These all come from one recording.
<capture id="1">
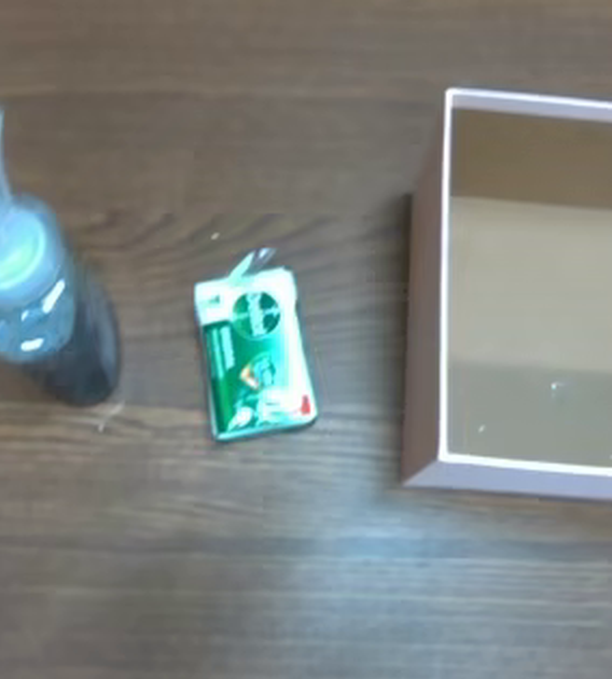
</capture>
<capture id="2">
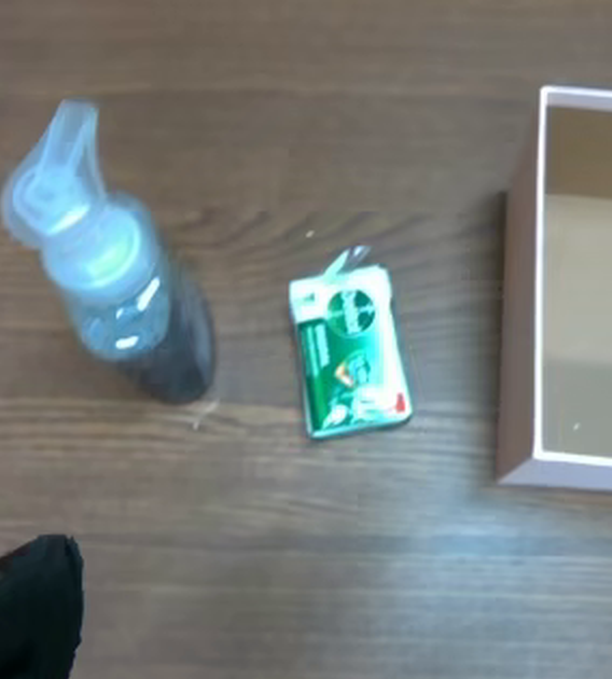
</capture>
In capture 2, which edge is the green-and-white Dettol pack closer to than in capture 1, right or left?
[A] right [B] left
[A]
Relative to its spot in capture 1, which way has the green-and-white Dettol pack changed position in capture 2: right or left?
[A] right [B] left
[A]
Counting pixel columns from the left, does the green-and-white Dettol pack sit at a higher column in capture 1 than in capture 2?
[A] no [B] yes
[A]
